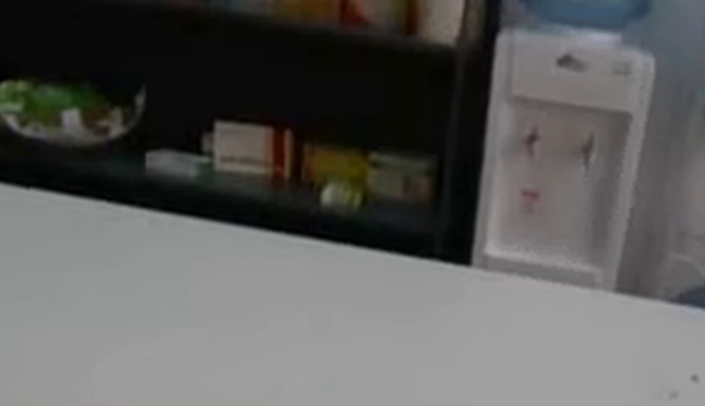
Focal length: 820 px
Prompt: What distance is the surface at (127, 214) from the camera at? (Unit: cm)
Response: Close to 74.9 centimetres.

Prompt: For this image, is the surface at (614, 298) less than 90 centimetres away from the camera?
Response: yes

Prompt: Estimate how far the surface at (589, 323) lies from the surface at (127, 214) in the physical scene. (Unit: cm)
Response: Somewhere around 40.4 centimetres.

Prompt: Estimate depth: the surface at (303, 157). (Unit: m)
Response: It's roughly 2.012 metres from the lens.

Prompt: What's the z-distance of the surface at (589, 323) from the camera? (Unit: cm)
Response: Estimated at 58.9 centimetres.

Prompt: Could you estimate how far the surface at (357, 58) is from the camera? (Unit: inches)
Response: It's about 76.5 inches away.

